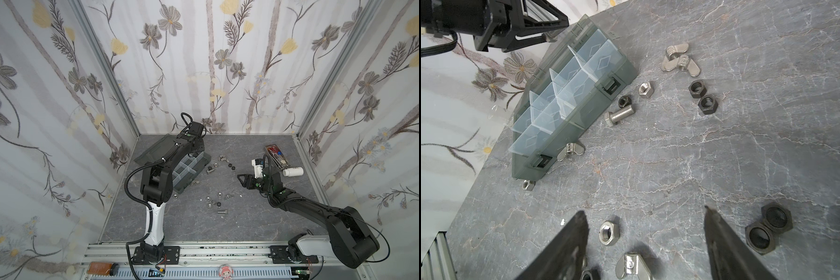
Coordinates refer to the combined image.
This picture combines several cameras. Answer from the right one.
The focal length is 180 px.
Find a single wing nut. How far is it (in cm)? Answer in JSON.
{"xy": [633, 270], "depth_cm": 18.9}
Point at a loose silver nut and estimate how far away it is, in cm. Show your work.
Location: (609, 232)
Edges: (599, 229), (619, 238)
Apparent span = √((619 − 599)² + (238 − 229)²) = 22 px
Real span ≈ 2.8 cm
Distance from the camera = focal length × real span ÷ apparent span = 180 × 2.8 ÷ 22 = 22.9 cm
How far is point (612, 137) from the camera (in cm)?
30.5
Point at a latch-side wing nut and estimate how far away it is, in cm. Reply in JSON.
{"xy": [571, 151], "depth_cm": 33.2}
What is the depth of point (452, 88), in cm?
53.0
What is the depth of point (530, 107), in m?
0.393
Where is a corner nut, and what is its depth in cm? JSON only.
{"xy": [528, 185], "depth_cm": 36.2}
